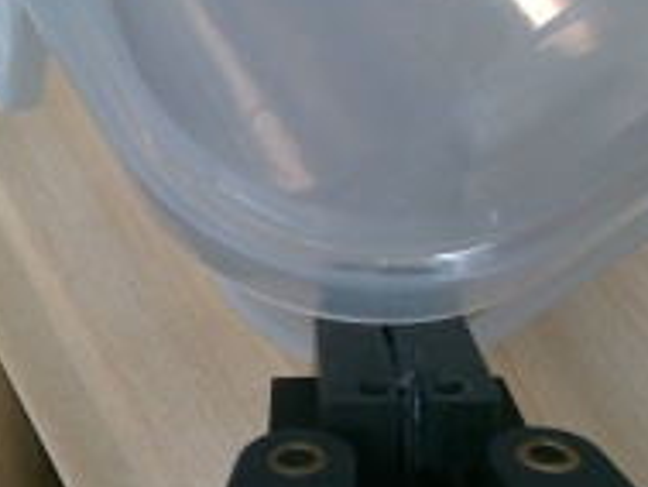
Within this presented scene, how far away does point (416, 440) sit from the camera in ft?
0.264

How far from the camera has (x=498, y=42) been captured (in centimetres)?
24.4

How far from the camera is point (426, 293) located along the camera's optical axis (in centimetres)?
11.4

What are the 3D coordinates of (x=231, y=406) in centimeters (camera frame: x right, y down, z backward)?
(-2.9, 5.1, -22.8)

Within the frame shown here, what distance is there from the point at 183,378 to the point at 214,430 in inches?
0.75

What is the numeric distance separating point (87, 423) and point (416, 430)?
0.182 metres

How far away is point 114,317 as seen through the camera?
0.243 m

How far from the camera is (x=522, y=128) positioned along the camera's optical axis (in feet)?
0.783

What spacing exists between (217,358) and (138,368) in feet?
0.087

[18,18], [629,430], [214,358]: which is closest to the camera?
[18,18]

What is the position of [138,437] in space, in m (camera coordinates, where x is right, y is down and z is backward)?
(-0.058, 0.061, -0.232)

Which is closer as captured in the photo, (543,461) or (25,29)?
(543,461)

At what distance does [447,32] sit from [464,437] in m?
0.191

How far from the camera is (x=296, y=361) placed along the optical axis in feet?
0.751

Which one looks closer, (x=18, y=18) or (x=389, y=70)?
(x=18, y=18)

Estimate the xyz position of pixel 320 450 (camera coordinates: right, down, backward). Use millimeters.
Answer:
(0, 20, -71)

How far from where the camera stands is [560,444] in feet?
0.234

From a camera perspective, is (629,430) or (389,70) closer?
(629,430)

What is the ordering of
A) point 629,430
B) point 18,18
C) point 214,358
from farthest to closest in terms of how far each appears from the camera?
point 214,358 → point 629,430 → point 18,18

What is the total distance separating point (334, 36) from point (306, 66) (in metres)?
0.014

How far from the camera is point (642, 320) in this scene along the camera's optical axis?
21.6 cm

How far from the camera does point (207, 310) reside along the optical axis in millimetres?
238

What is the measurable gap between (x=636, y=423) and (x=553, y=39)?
0.400 feet
